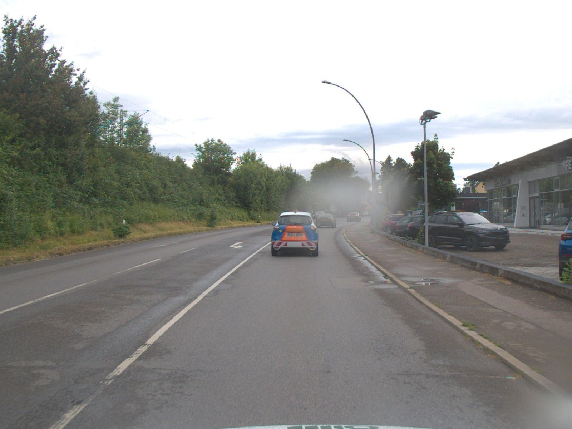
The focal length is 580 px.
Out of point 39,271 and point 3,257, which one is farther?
point 3,257

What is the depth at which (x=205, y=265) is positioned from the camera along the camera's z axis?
1620cm

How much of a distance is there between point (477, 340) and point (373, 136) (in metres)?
32.8

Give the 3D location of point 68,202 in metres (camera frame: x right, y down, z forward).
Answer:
(-9.89, -0.53, 26.53)

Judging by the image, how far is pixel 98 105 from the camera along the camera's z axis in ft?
106

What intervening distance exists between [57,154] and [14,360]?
946 inches

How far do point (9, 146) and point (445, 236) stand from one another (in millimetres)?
19213

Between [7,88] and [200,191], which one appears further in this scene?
[200,191]

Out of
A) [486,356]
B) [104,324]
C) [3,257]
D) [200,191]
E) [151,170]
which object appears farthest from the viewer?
[200,191]

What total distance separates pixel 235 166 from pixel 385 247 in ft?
163

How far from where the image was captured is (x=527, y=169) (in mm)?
45122

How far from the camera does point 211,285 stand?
39.1 feet

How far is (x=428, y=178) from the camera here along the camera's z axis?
2783 centimetres

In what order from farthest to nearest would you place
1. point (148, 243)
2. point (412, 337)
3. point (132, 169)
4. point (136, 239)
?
1. point (132, 169)
2. point (136, 239)
3. point (148, 243)
4. point (412, 337)

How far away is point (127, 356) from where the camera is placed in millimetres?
6088

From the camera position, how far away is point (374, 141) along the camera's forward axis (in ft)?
127

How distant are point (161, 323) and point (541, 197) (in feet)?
132

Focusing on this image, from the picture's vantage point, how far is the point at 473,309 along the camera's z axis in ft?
28.8

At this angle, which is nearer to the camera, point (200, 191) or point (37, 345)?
point (37, 345)

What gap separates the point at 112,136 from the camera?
3873 cm

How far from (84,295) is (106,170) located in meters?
25.3

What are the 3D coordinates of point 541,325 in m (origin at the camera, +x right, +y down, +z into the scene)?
(3.31, 1.38, 7.39)

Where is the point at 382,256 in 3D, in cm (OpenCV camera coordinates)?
(317, 131, 1885)
